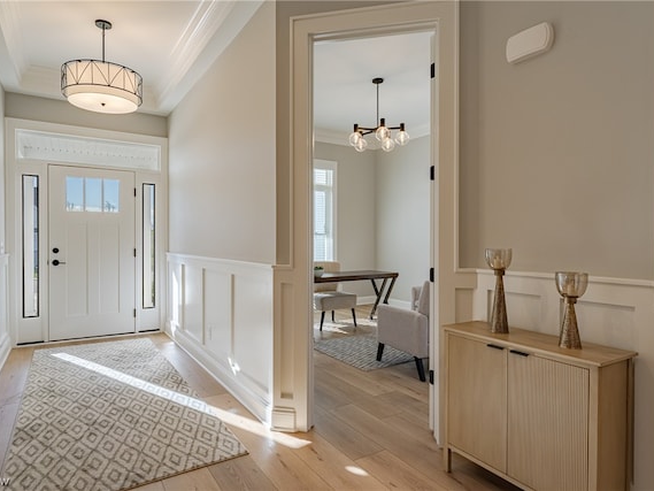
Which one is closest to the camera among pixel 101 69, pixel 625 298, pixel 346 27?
pixel 625 298

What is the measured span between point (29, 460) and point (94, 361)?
1818 mm

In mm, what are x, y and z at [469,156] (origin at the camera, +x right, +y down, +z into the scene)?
(798, -497, 2265)

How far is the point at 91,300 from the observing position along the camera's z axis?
4.70 metres

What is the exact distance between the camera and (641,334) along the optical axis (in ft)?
5.29

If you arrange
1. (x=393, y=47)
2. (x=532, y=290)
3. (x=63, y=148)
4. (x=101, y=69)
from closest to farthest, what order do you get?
(x=532, y=290)
(x=101, y=69)
(x=393, y=47)
(x=63, y=148)

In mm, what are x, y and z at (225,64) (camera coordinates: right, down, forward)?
(-853, -1520, 3349)

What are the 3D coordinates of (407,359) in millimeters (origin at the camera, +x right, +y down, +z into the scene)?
(794, 1126, 3982)

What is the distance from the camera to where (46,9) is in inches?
119

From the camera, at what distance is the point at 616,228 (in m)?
1.71

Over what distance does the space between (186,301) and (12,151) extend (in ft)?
8.00

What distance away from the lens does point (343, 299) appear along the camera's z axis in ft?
16.5

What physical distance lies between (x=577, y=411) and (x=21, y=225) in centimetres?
518

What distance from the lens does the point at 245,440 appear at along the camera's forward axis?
2.35 metres

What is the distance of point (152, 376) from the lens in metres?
3.40

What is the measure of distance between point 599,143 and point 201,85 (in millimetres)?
3432

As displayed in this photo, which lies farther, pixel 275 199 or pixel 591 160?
pixel 275 199

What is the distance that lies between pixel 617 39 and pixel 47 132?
203 inches

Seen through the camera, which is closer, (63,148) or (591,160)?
(591,160)

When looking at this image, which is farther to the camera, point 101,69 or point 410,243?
point 410,243

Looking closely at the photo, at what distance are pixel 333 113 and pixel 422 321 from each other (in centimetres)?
349

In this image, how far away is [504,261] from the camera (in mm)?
1957

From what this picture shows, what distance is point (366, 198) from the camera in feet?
23.9
